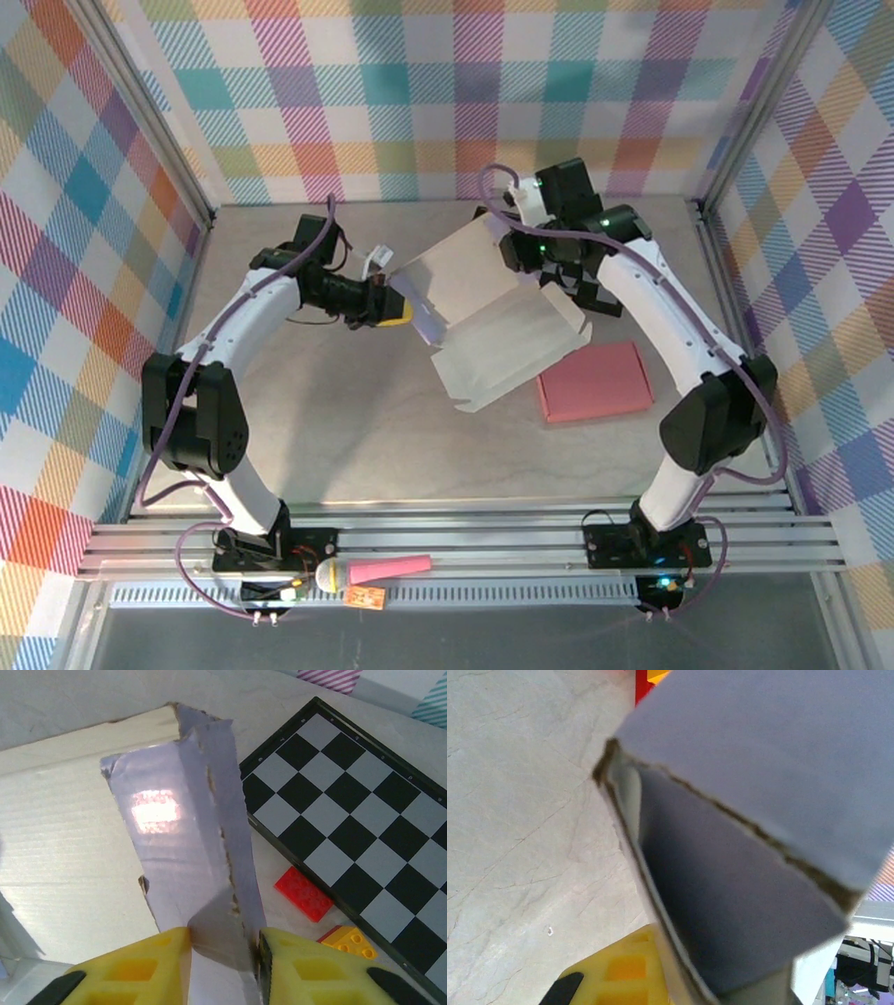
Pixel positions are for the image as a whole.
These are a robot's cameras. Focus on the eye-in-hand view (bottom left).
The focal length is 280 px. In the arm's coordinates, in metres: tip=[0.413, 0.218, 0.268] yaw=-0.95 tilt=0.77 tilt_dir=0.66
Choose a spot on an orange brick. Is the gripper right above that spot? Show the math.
Orange brick: pixel (345, 937)
Going straight down, the gripper lands at: (224, 941)
Error right in the picture ≈ 0.113 m
Error up in the picture ≈ -0.006 m
Picture right, in the arm's axes = (cos(yaw), sin(yaw)) = (cos(-0.95), sin(-0.95)) = (0.582, -0.813)
Picture up, in the arm's axes = (-sin(yaw), cos(yaw)) = (0.813, 0.582)
Move = error right * picture right + error up * picture up = 0.113 * (0.582, -0.813) + (-0.006) * (0.813, 0.582) = (0.061, -0.095) m
Goal = tip + move = (0.413, 0.218) + (0.061, -0.095) = (0.474, 0.123) m
Length of the move = sqrt(0.061^2 + (-0.095)^2) = 0.113 m
Lined up (within 0.02 m)? 0.113 >= 0.02, so no
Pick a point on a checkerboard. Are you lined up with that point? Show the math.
Checkerboard: pixel (349, 803)
Going straight down, the gripper lands at: (224, 941)
Error right in the picture ≈ 0.141 m
Error up in the picture ≈ 0.141 m
Picture right, in the arm's axes = (cos(yaw), sin(yaw)) = (cos(-0.95), sin(-0.95)) = (0.582, -0.813)
Picture up, in the arm's axes = (-sin(yaw), cos(yaw)) = (0.813, 0.582)
Move = error right * picture right + error up * picture up = 0.141 * (0.582, -0.813) + 0.141 * (0.813, 0.582) = (0.197, -0.033) m
Goal = tip + move = (0.413, 0.218) + (0.197, -0.033) = (0.610, 0.185) m
Length of the move = sqrt(0.197^2 + (-0.033)^2) = 0.200 m
Lined up (within 0.02 m)? 0.200 >= 0.02, so no
